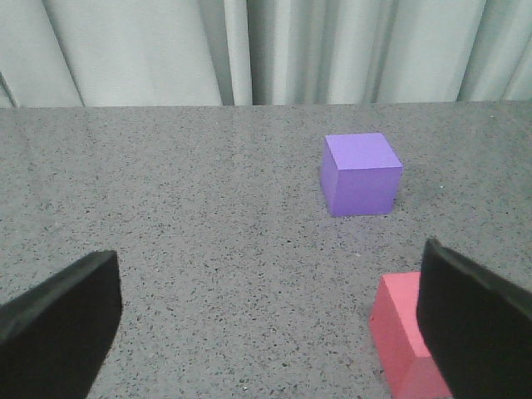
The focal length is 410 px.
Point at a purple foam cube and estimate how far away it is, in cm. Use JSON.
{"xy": [361, 166], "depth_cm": 37.8}
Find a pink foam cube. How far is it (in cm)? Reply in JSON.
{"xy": [412, 374], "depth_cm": 24.6}
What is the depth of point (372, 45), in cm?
57.6
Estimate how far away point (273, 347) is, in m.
0.301
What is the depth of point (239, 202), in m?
0.427
